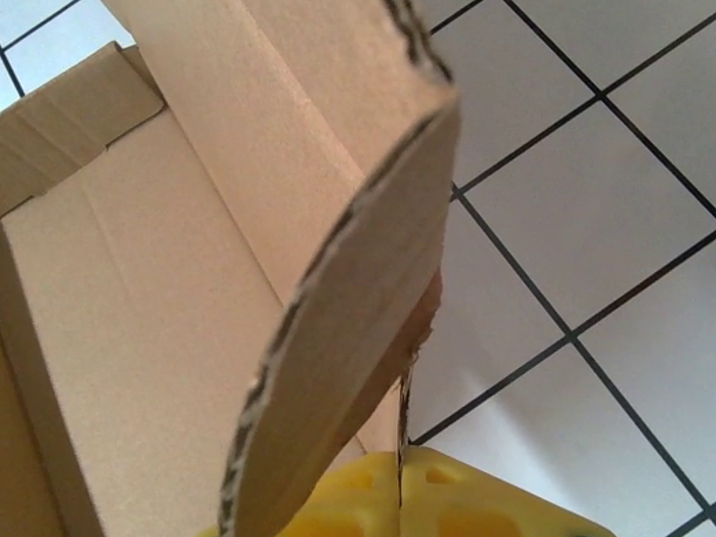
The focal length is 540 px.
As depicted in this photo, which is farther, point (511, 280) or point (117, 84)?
point (117, 84)

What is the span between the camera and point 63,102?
326 mm

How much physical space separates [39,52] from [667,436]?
18.77 inches

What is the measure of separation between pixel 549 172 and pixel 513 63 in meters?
0.074

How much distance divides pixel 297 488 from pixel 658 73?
0.327 m

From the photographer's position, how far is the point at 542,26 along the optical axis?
0.325m

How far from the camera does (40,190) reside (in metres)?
0.359

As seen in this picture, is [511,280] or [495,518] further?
[511,280]

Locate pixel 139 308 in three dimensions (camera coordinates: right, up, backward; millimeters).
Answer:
(-127, -23, -321)

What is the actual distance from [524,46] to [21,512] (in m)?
0.376

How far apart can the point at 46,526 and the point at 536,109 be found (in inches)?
13.76

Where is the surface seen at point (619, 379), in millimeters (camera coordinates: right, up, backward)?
(130, -55, -261)

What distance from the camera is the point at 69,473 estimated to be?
301 mm

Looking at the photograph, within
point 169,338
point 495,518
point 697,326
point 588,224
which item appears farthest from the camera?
point 169,338

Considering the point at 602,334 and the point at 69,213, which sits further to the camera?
the point at 69,213

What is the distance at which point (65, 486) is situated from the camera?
0.299 metres

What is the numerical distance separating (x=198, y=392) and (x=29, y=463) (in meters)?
0.099

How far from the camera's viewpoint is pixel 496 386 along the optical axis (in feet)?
0.899

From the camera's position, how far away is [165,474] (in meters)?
0.289

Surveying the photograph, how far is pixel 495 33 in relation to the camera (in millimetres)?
331

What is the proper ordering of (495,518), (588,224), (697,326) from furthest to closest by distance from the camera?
(588,224)
(697,326)
(495,518)

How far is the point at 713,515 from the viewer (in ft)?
0.775

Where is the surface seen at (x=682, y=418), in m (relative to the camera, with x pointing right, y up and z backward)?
(0.156, -0.072, -0.250)
